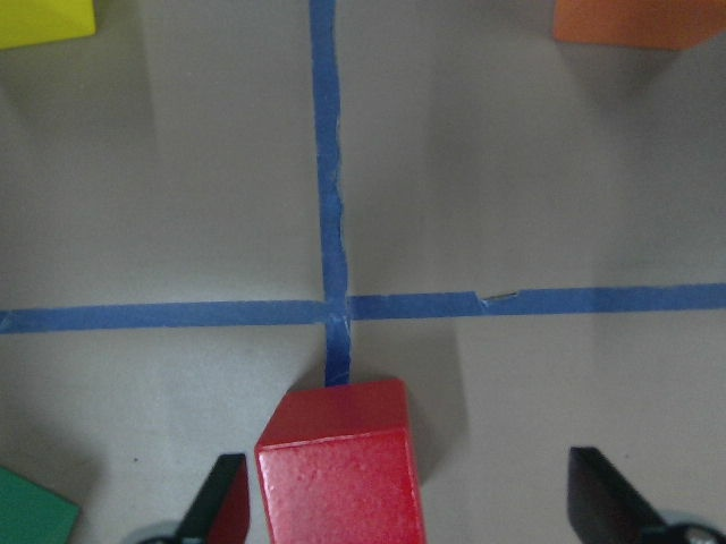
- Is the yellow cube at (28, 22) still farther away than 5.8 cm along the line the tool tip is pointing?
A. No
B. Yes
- A. No
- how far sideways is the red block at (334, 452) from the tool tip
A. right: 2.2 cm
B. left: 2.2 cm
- B. left: 2.2 cm
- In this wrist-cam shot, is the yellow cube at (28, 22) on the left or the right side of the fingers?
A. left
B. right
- A. left
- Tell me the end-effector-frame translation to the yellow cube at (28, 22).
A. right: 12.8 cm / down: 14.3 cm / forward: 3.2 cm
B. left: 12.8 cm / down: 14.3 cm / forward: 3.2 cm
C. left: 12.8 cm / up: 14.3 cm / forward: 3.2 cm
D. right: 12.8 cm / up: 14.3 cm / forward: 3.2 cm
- C. left: 12.8 cm / up: 14.3 cm / forward: 3.2 cm
